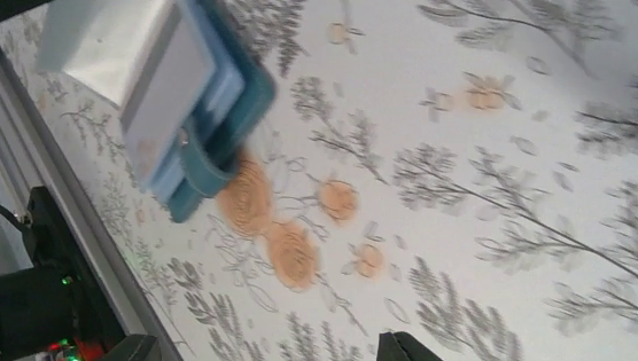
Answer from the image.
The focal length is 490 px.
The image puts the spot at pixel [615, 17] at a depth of 5.4 in.
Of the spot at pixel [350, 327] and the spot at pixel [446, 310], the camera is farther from the spot at pixel [350, 327].
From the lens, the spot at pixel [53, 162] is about 15.3 in away.
